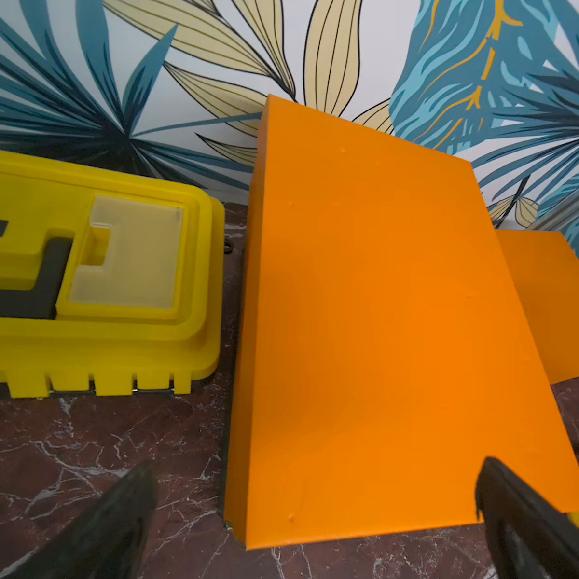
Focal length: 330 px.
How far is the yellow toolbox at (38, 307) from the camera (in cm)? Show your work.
Actual span: about 17.4 cm
Opposite edges: (38, 396), (39, 158)
Apparent span = sqrt((39 - 38)^2 + (396 - 158)^2) = 238 px
Depth = focal length * actual span / apparent span = 330 * 17.4 / 238 = 24.1 cm
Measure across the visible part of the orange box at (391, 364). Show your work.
Actual span: about 32.9 cm
Opposite edges: (364, 127), (410, 530)
Apparent span = sqrt((410 - 364)^2 + (530 - 127)^2) = 406 px
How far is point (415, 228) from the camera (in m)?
0.30
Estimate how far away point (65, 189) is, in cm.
26.1
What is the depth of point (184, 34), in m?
0.37
